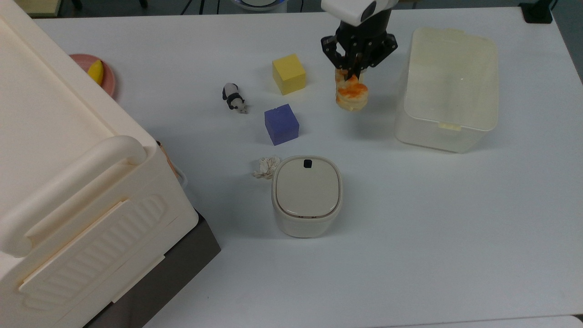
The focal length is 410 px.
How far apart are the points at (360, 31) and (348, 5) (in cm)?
8.4
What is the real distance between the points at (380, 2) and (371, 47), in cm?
11.1
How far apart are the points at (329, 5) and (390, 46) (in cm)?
16.9
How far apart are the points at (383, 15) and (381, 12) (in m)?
0.008
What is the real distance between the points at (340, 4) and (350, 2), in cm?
1.4
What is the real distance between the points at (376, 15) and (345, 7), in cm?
7.5
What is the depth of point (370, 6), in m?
0.560
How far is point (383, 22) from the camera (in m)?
0.621
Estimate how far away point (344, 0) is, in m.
0.553
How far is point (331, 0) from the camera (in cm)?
55.9
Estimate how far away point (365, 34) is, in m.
0.631
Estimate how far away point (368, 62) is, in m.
0.721
